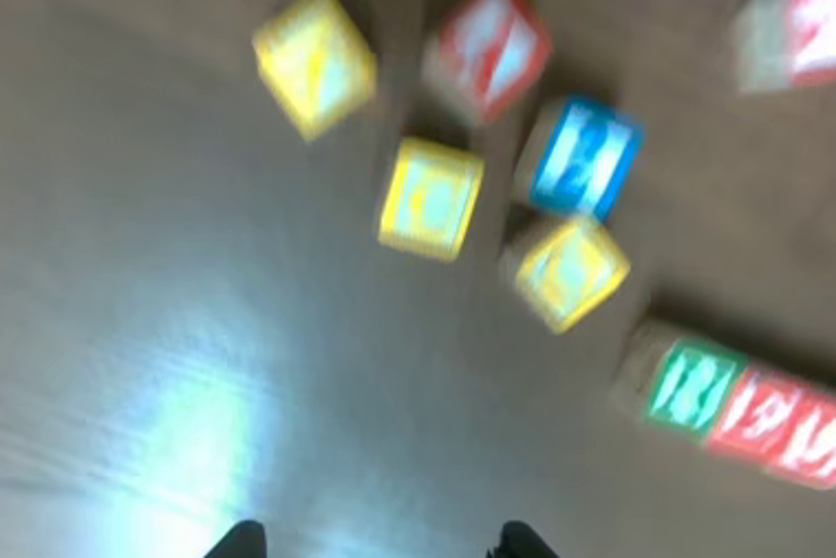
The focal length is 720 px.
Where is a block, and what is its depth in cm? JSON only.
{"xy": [435, 186], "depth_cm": 24.4}
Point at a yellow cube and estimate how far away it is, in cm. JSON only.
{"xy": [312, 51], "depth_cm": 23.1}
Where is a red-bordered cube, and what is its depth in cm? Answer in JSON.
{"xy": [832, 422], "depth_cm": 27.4}
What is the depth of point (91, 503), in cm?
29.6
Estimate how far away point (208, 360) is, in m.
0.284
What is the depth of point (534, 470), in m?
0.305
